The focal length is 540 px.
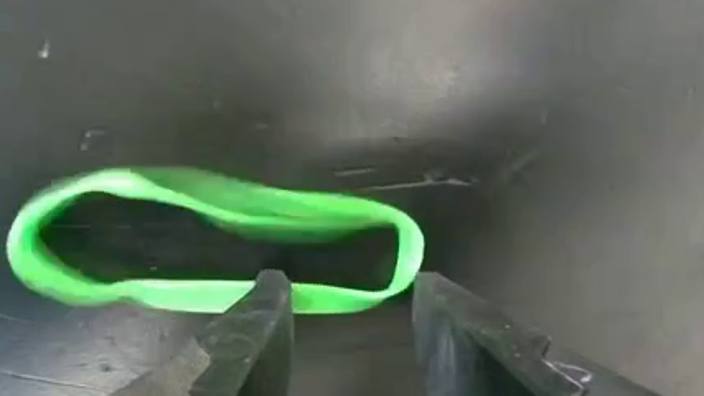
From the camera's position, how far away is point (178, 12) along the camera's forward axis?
0.306 feet

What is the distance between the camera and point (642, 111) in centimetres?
11.5

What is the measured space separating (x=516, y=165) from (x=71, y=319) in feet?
0.311

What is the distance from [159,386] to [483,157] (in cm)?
7.6

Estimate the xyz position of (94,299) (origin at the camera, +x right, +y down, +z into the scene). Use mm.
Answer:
(-50, 20, 99)

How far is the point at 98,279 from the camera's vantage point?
10.2cm

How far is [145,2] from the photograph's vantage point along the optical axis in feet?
0.301

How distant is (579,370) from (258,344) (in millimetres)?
41

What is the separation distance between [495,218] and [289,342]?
0.050 metres

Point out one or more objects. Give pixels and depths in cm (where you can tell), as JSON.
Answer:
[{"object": "worktop", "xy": [271, 50], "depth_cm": 9.8}, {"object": "bright green rubber band", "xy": [211, 240]}]

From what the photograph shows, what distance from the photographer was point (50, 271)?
96 millimetres

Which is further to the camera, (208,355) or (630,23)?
(630,23)

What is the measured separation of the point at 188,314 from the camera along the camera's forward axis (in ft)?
0.346

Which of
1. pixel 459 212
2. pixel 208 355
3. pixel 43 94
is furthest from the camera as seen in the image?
pixel 459 212

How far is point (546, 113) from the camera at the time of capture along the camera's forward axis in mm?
111

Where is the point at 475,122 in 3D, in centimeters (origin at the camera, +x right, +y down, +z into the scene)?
(2.4, -1.5, 10.8)

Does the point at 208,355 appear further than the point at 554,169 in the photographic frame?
No

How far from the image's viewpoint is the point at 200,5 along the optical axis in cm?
9.4
